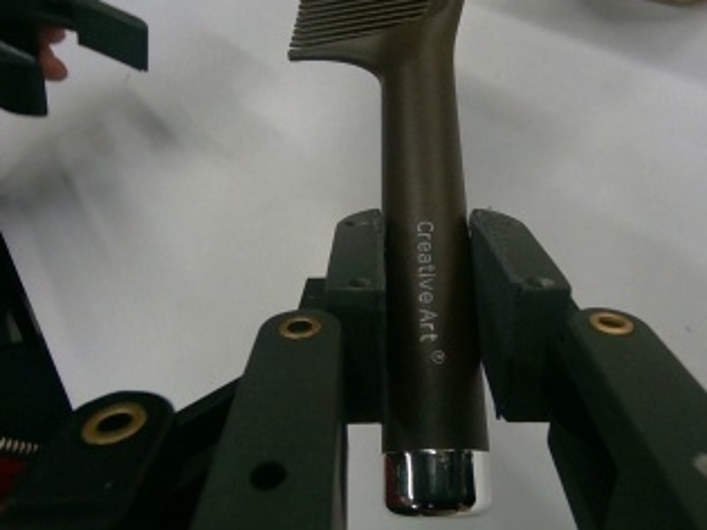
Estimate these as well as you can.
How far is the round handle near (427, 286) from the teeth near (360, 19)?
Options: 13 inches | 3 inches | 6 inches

3 inches

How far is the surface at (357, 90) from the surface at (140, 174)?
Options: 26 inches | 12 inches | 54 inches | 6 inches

6 inches

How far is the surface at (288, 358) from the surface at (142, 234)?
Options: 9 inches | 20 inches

9 inches

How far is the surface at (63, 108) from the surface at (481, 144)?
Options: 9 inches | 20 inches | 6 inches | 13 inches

13 inches

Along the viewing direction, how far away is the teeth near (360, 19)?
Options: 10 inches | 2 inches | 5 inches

5 inches

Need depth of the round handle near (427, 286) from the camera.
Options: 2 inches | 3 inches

3 inches

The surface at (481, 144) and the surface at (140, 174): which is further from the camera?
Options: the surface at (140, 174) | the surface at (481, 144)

the surface at (140, 174)

